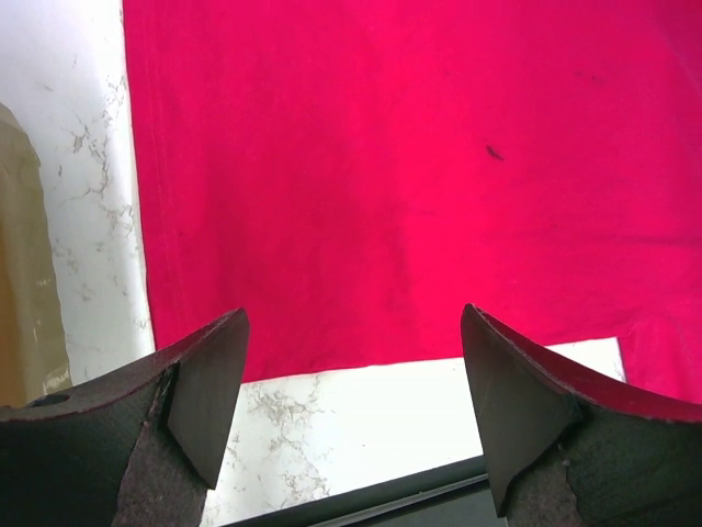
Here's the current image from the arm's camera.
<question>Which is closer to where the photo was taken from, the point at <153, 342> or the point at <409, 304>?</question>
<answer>the point at <153, 342></answer>
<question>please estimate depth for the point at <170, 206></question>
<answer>29.8 cm</answer>
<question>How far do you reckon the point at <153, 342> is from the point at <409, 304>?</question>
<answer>19.1 cm</answer>
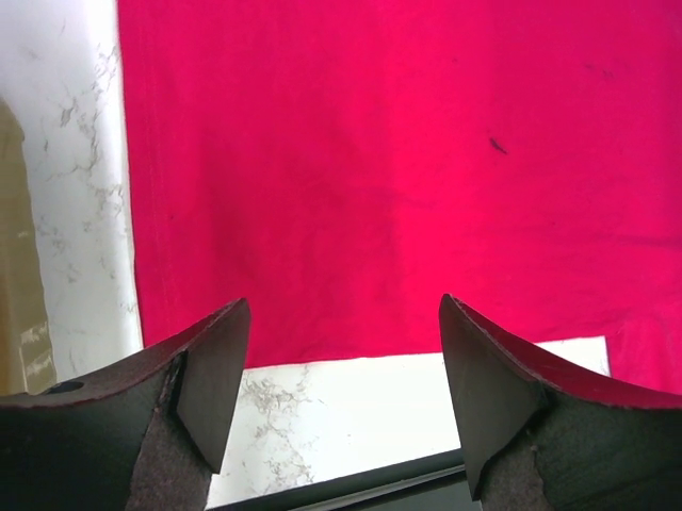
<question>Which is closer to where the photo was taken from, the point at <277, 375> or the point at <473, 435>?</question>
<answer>the point at <473, 435></answer>
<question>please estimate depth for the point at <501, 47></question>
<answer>34.7 cm</answer>
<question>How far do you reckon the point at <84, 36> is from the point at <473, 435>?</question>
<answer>31.2 cm</answer>
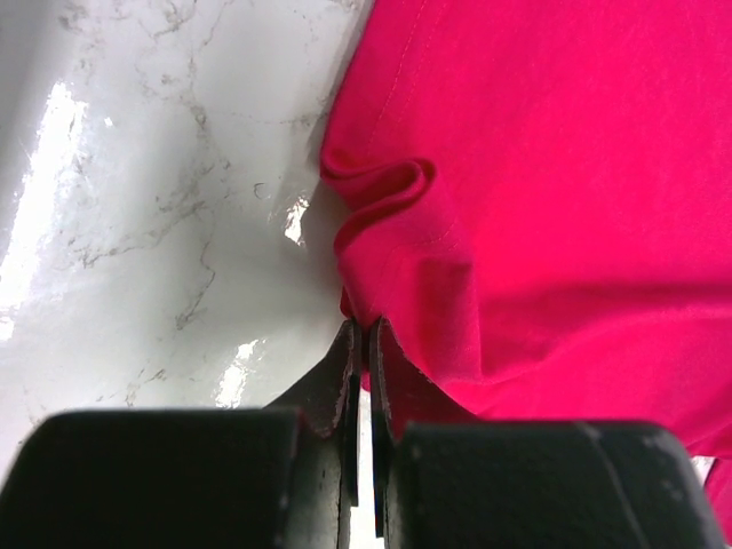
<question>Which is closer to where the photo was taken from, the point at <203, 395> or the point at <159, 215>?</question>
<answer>the point at <159, 215></answer>
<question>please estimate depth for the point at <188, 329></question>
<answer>14.0 cm</answer>
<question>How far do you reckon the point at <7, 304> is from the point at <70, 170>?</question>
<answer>4.0 cm</answer>
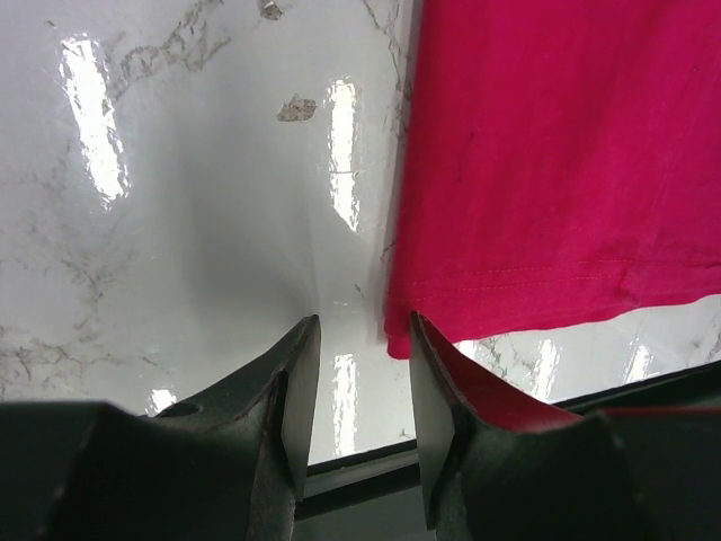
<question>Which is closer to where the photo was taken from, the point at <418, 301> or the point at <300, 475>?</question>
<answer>the point at <300, 475></answer>
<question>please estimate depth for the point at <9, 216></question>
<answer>11.0 cm</answer>
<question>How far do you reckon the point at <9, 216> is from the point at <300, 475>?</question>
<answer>9.7 cm</answer>
